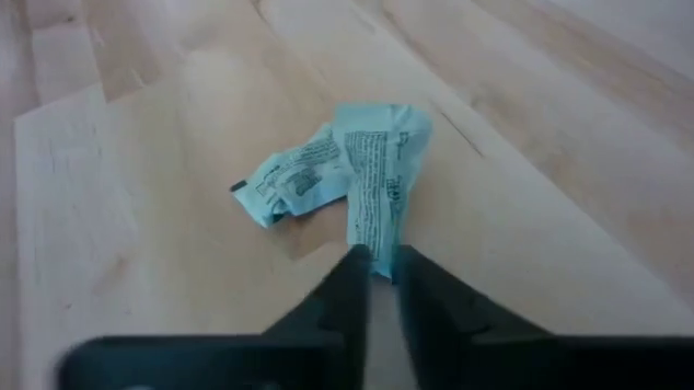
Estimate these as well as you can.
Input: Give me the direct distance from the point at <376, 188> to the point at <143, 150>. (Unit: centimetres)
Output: 10.2
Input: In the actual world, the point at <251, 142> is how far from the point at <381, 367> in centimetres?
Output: 9.3
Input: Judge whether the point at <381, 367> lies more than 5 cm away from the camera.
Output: yep
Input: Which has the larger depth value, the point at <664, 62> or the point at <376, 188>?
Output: point at <664, 62>
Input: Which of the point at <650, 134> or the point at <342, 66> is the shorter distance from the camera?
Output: point at <650, 134>
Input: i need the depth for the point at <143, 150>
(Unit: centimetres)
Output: 14.5
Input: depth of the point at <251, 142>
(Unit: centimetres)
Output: 13.9
